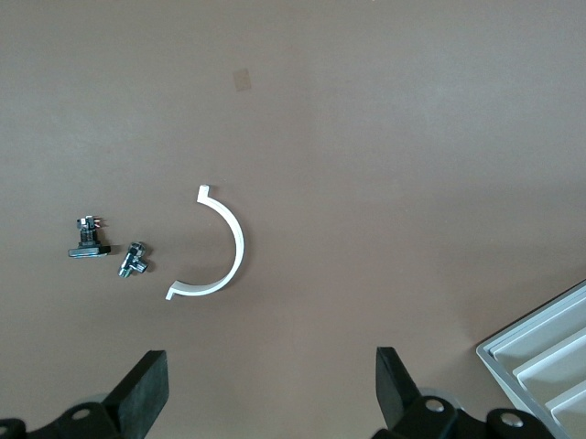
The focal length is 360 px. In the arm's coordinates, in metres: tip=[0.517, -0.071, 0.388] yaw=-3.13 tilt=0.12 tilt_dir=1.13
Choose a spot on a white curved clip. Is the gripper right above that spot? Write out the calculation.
White curved clip: pixel (181, 288)
Spot straight below the gripper: (302, 215)
Error right in the image ≈ -0.193 m
Error up in the image ≈ -0.115 m
Image right, in the arm's axes = (cos(yaw), sin(yaw)) = (cos(-3.13), sin(-3.13)) = (-1.000, -0.012)
Image up, in the arm's axes = (-sin(yaw), cos(yaw)) = (0.012, -1.000)
Move = error right * image right + error up * image up = -0.193 * (-1.000, -0.012) + (-0.115) * (0.012, -1.000) = (0.192, 0.117) m
Goal = tip + move = (0.517, -0.071) + (0.192, 0.117) = (0.709, 0.046) m
Length of the move = sqrt(0.192^2 + 0.117^2) = 0.225 m
Lined up (within 0.02 m)? 0.225 >= 0.02, so no
